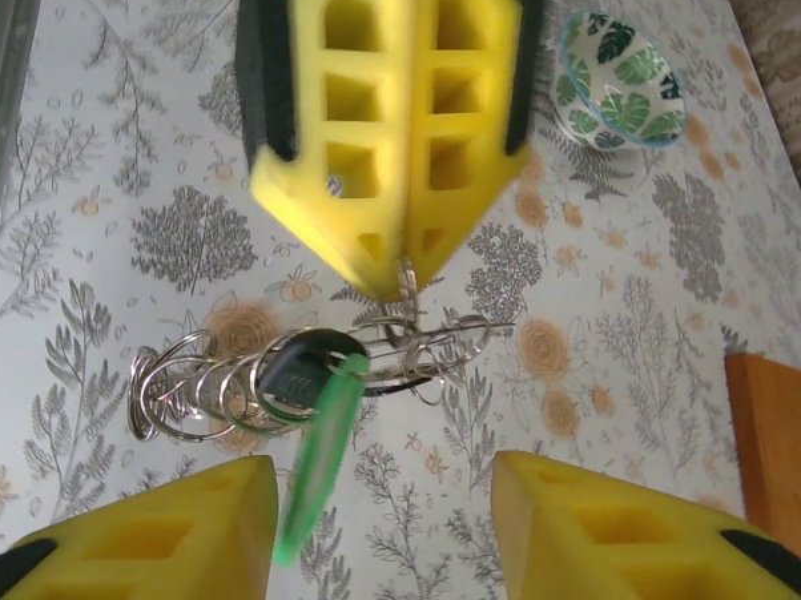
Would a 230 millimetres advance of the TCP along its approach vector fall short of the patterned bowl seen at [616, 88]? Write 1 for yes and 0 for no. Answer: 1
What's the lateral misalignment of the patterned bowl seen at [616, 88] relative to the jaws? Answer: Right 20.5 centimetres
